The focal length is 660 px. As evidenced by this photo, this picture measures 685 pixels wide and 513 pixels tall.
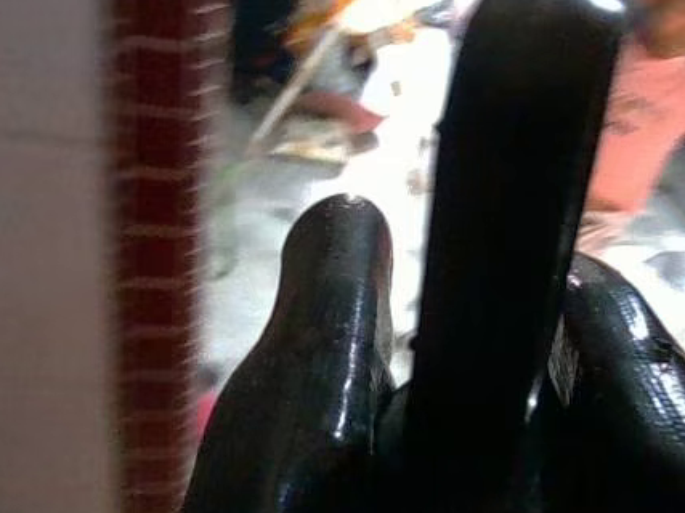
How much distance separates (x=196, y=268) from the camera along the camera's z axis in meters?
0.561

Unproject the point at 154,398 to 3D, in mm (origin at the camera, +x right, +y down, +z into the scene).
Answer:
(-174, 132, 635)

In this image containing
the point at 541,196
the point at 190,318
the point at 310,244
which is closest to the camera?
the point at 541,196

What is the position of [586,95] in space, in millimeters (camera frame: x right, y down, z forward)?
(22, -14, 56)

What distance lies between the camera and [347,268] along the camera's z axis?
7.9 cm

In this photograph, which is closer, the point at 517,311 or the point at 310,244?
the point at 517,311

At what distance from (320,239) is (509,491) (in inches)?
1.58

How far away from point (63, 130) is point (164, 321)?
0.600ft

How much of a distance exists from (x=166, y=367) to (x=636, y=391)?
592 mm

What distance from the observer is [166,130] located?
48.7 cm

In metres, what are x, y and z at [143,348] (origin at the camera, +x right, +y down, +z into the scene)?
(-0.174, 0.081, 0.599)

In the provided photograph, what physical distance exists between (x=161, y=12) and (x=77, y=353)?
319mm

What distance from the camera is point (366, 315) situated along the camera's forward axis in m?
0.073

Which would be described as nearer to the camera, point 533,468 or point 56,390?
point 533,468

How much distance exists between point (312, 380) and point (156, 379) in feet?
1.938

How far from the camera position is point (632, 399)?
5.9 cm

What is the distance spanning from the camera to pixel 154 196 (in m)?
0.516

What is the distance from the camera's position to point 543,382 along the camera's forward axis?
6.9 cm

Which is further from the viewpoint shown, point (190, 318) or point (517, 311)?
point (190, 318)

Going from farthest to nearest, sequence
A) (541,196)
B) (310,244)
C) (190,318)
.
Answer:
1. (190,318)
2. (310,244)
3. (541,196)

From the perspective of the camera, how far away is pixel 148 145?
0.493 metres

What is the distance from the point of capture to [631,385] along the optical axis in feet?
0.198
